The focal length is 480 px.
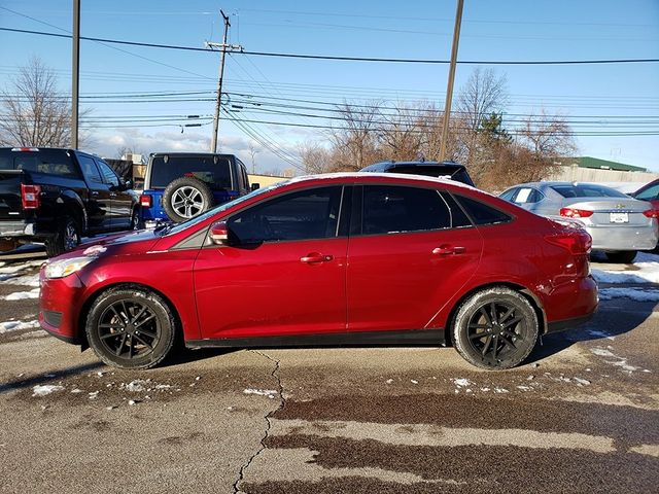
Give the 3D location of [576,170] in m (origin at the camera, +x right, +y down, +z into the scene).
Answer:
(25.90, -8.06, 50.09)

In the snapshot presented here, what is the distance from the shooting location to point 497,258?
3.94 m

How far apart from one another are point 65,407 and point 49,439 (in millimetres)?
438

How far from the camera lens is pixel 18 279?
7.25 m

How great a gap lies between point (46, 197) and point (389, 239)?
249 inches

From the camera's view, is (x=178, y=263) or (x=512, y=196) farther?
(x=512, y=196)

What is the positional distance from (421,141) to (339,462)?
43.1 m

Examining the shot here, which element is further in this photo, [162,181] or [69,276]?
[162,181]

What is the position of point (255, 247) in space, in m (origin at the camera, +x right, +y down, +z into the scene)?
(-0.59, 0.00, 3.82)

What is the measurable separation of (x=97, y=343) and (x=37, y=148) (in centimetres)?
688

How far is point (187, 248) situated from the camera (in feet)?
12.6

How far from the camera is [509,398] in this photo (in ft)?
11.6

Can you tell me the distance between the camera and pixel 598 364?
4254mm

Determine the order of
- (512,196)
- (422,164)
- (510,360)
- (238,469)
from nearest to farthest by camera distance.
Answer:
(238,469) → (510,360) → (422,164) → (512,196)

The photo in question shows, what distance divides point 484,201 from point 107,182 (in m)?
8.41

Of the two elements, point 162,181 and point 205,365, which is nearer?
point 205,365

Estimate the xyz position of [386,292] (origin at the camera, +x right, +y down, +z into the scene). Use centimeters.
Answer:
(46, 37, 388)

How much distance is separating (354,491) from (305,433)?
646 millimetres

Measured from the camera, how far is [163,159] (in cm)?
870

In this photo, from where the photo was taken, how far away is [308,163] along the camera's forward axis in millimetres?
62531

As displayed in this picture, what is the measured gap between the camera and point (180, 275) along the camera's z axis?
3.75 meters

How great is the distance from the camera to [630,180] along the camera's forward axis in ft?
184

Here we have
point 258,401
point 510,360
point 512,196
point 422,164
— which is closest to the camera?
point 258,401
